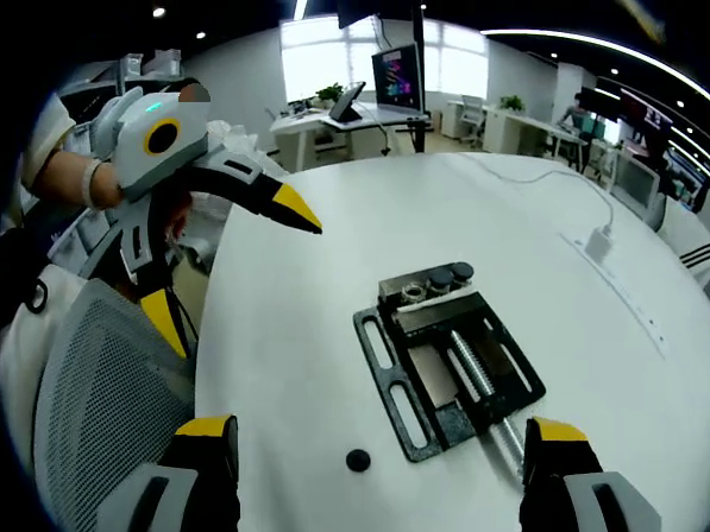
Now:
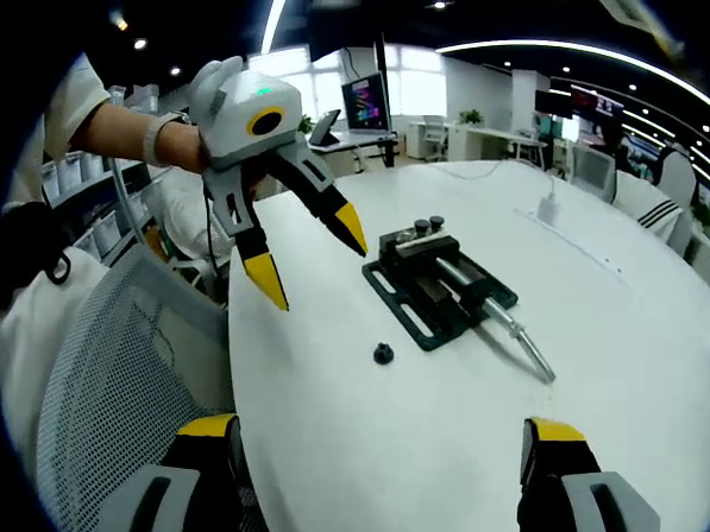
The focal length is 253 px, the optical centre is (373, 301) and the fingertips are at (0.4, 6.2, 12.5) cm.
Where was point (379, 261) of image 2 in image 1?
[376, 310]
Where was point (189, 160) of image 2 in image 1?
[113, 196]
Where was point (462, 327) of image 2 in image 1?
[463, 435]
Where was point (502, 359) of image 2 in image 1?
[502, 480]
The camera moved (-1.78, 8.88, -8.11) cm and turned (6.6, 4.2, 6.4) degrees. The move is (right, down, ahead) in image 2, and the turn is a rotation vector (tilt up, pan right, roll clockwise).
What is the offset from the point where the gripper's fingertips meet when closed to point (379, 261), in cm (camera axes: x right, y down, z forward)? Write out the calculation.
Same point in image 1: (376, 310)
Lens distortion: small
Corrected for the turn = (376, 310) rotated by (-6.6, -4.2, -6.4) degrees = (360, 340)
Shift in y = 340 − 261 = 79 px
Pixels from centre = 340 − 301 = 39 px
Depth = (focal length × move down − pixels from centre × move ahead) ÷ shift = (253 × 8.88 − 39 × (-8.11)) ÷ 79 = (2246.64 − (-316.29)) ÷ 79 = 2562.93 ÷ 79 = 32.4 cm
Right of the camera = (x − centre x) × depth ÷ focal length = (379 − 373) × 32.4 ÷ 253 = 0.8 cm
Down from the camera = (y − centre y) × depth ÷ focal length = (261 − 301) × 32.4 ÷ 253 = -5.1 cm
Offset = (right, down, depth) − fingertips = (0.8, -5.1, 32.4) − (0.4, 6.2, 12.5) = (0.4, -11.3, 19.9) cm
Between the fingers? no
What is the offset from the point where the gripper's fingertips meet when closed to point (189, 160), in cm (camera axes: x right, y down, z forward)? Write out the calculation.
Same point in image 1: (113, 196)
Lens distortion: too large to triangulate
Estimated depth ≈ 15.1 cm
Right of the camera ≈ -16.2 cm
Down from the camera ≈ -12.4 cm
Offset = (right, down, depth) − fingertips = (-16.2, -12.4, 15.1) − (0.4, 6.2, 12.5) = (-16.6, -18.6, 2.6) cm
Between the fingers? no
